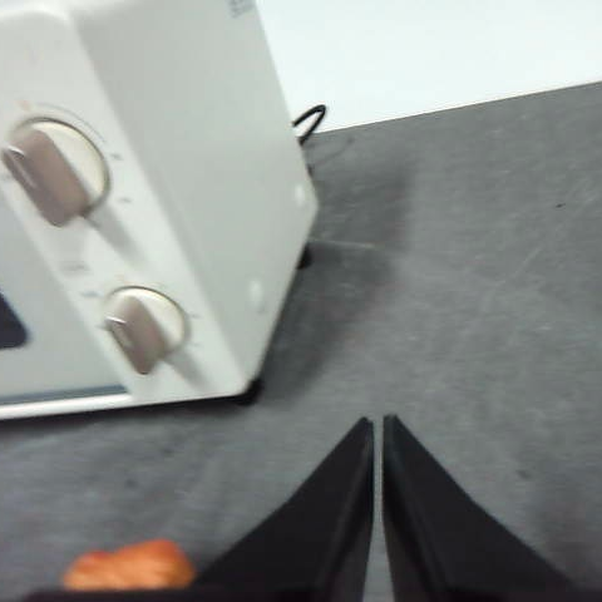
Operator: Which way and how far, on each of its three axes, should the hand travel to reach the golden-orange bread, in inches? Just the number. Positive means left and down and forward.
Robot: [+3, +4, +2]
